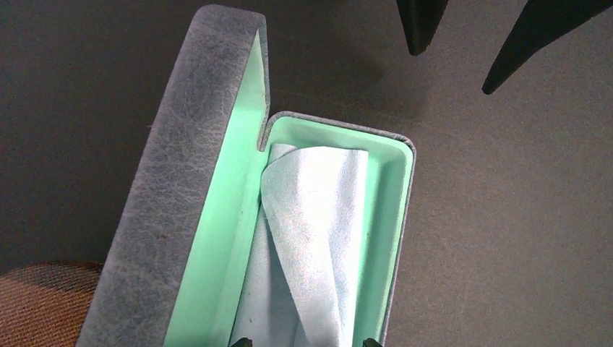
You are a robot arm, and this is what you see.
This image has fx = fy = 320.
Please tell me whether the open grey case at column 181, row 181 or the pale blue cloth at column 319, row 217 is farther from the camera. The pale blue cloth
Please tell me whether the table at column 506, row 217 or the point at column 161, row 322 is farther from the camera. The table at column 506, row 217
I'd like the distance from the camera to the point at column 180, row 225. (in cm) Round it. ~7cm
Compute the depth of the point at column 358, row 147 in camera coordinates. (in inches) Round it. ~6in
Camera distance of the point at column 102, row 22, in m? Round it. ~0.16m
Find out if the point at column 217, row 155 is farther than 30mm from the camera Yes
